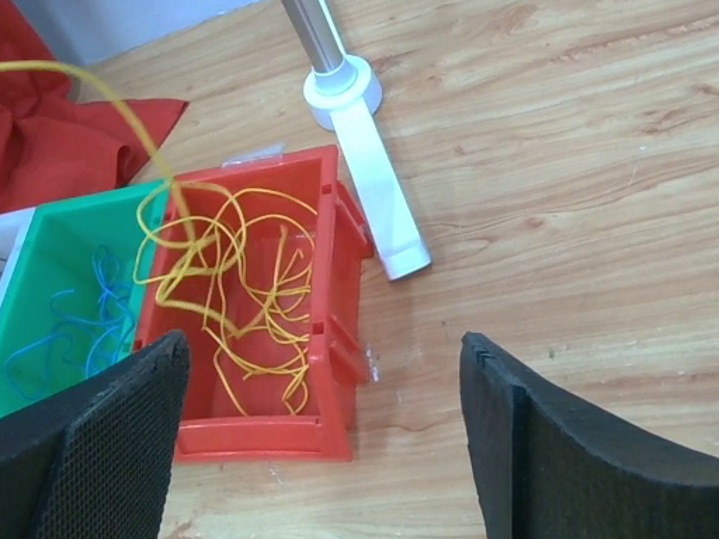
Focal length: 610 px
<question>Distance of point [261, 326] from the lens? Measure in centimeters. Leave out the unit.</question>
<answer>41.5</answer>
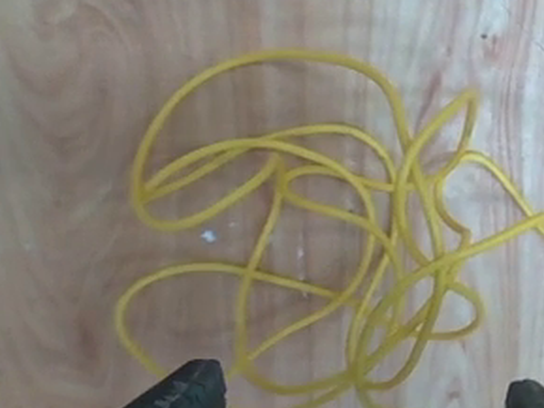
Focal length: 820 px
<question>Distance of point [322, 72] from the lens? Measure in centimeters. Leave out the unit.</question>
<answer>18.0</answer>
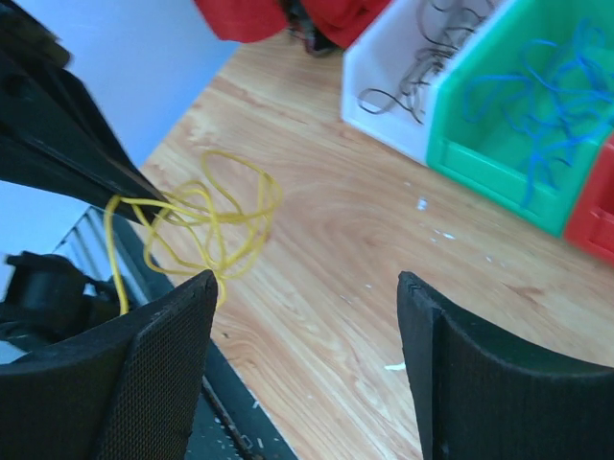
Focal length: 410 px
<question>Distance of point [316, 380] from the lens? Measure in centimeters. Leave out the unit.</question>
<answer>34.0</answer>
